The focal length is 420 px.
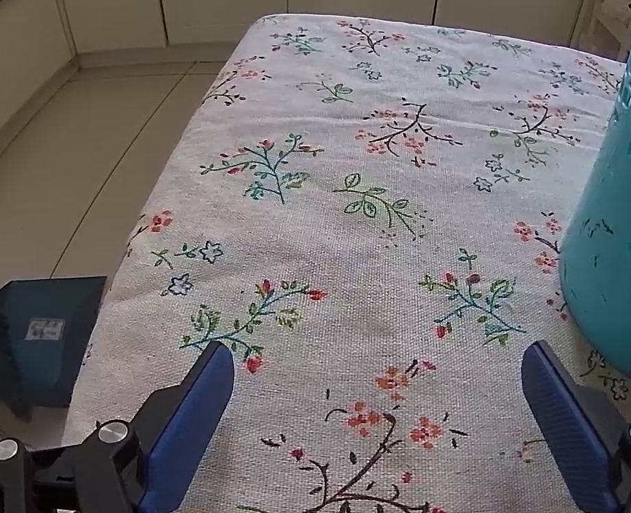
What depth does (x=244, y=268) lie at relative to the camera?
0.160m

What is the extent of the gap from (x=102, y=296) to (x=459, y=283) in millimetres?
648

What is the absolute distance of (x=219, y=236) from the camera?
0.169 m

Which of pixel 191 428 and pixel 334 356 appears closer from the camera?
pixel 191 428

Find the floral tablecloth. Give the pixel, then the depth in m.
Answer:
[379,173], 0.190 m

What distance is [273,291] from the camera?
0.154 metres

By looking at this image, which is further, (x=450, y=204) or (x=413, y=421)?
(x=450, y=204)

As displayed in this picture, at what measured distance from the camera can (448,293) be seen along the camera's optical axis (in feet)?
0.499

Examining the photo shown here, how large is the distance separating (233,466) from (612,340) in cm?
13.7

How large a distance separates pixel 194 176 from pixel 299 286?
0.078 meters

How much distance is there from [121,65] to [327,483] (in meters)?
1.367

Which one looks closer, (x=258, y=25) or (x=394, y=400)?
(x=394, y=400)

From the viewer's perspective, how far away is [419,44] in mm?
273

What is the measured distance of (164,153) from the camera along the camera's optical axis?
880 mm

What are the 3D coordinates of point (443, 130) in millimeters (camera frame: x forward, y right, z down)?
(212, 68, -68)

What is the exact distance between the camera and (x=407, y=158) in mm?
196

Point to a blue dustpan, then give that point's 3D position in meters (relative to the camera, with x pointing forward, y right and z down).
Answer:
(37, 337), at (0.584, -0.471, 0.139)

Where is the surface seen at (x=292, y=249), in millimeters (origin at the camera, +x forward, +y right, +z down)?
(165, -9, -3)

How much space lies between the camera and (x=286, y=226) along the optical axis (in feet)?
0.566
